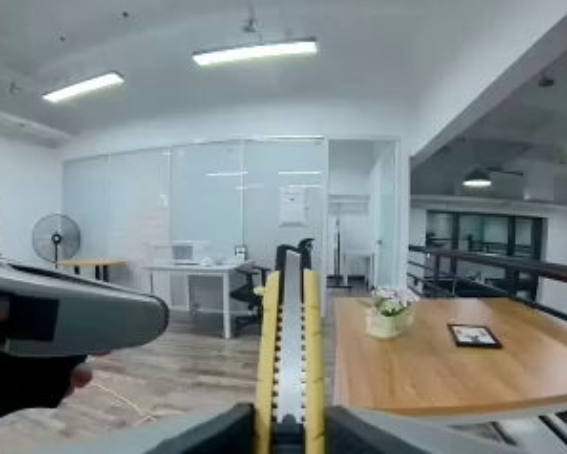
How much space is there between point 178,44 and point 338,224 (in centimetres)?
385.4

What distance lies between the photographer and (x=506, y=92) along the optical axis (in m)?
1.71

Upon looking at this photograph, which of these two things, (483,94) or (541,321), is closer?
(541,321)

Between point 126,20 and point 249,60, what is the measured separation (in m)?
1.57

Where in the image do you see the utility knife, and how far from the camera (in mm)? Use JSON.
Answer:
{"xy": [283, 357], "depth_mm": 111}

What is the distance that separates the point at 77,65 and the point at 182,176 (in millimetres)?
2269

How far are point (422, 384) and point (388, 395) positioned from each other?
10.8 centimetres

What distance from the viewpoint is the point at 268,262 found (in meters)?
3.85

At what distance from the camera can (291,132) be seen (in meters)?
3.82

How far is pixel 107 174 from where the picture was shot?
167.00 inches

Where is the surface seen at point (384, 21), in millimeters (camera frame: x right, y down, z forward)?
(1059, -2223, 2723)

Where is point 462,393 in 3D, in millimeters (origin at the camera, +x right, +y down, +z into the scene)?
(416, 374, 529)

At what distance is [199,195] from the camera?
401.5 centimetres

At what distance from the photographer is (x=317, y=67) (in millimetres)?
3492

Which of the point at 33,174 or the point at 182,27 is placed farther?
the point at 33,174

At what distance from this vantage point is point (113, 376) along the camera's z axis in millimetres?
1905

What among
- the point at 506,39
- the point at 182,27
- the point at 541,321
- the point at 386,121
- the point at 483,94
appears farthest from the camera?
the point at 386,121

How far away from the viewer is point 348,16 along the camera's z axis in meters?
2.73
